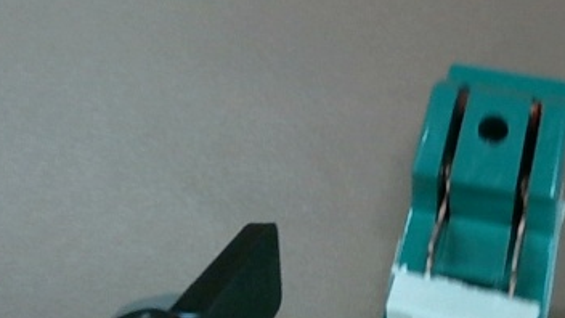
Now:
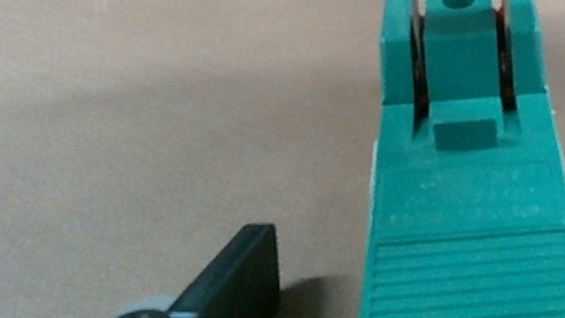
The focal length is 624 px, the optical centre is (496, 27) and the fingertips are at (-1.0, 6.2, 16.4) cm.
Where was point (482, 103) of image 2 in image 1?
[492, 236]
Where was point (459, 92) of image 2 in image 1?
[476, 217]
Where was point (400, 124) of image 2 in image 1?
[421, 234]
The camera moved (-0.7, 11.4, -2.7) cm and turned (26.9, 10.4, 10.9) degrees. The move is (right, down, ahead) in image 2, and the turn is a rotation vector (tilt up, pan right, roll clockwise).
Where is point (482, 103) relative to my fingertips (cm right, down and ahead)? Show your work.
In image 1: (492, 236)
Lens distortion: small
Without the rotation = (492, 236) rotated by (-26.9, -10.4, -10.9) degrees = (444, 674)
Shift in y = 674 - 103 = 571 px
Pixels from centre = 674 - 27 = 647 px
Depth = (focal length * move down - pixels from centre * move ahead) / shift = (624 * 11.4 - 647 * (-2.7)) / 571 = (7113.6 - (-1746.9)) / 571 = 8860.5 / 571 = 15.5 cm
Right of the camera = (x - centre x) * depth / focal length = (482 - 496) * 15.5 / 624 = -0.3 cm
Down from the camera = (y - centre y) * depth / focal length = (103 - 27) * 15.5 / 624 = 1.9 cm
From the fingertips = (right, down, depth) - fingertips = (-0.3, 1.9, 15.5) - (-1.0, 6.2, 16.4) = (0.7, -4.3, -0.9) cm
Between the fingers? no
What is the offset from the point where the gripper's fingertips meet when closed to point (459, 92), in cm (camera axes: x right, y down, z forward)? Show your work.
In image 1: (476, 217)
Lens distortion: small
Without the rotation = (476, 217) rotated by (-26.9, -10.4, -10.9) degrees = (418, 648)
Shift in y = 648 - 92 = 556 px
Pixels from centre = 648 - 27 = 621 px
Depth = (focal length * move down - pixels from centre * move ahead) / shift = (624 * 11.4 - 621 * (-2.7)) / 556 = (7113.6 - (-1676.7)) / 556 = 8790.3 / 556 = 15.8 cm
Right of the camera = (x - centre x) * depth / focal length = (459 - 496) * 15.8 / 624 = -0.9 cm
Down from the camera = (y - centre y) * depth / focal length = (92 - 27) * 15.8 / 624 = 1.6 cm
From the fingertips = (right, down, depth) - fingertips = (-0.9, 1.6, 15.8) - (-1.0, 6.2, 16.4) = (0.1, -4.6, -0.6) cm
Between the fingers? no
